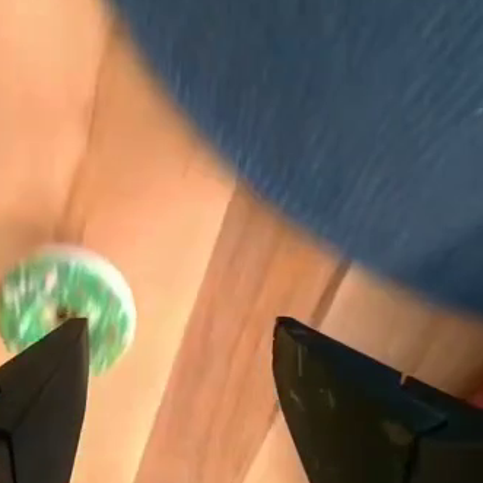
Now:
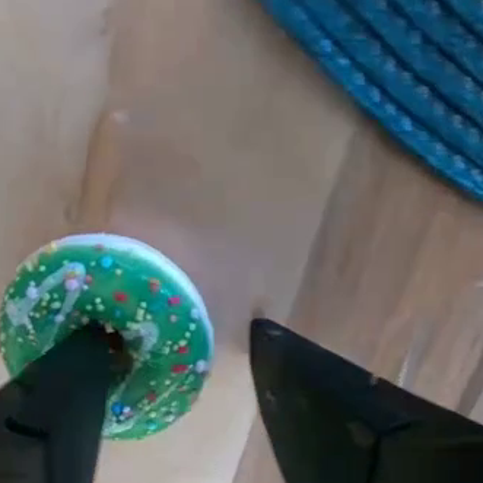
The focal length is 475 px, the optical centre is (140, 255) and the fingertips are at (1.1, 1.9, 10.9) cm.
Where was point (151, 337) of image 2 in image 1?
[96, 316]
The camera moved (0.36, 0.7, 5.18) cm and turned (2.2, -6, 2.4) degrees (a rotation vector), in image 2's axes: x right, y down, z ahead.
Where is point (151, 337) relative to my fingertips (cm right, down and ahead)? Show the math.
In image 1: (96, 316)
Lens distortion: small
Corrected for the turn = (96, 316) rotated by (-2.2, 6, -2.4) degrees = (149, 335)
Disparity in x = 149 − 151 = -2 px, too small to triangulate
Depth ≈ 9.3 cm
Right of the camera = (x − centre x) × depth ÷ focal length = (151 − 140) × 9.3 ÷ 475 = 0.2 cm
Down from the camera = (y − centre y) × depth ÷ focal length = (337 − 255) × 9.3 ÷ 475 = 1.6 cm
From the fingertips = (right, down, depth) − fingertips = (0.2, 1.6, 9.3) − (1.1, 1.9, 10.9) = (-0.9, -0.3, -1.6) cm
Between the fingers? yes
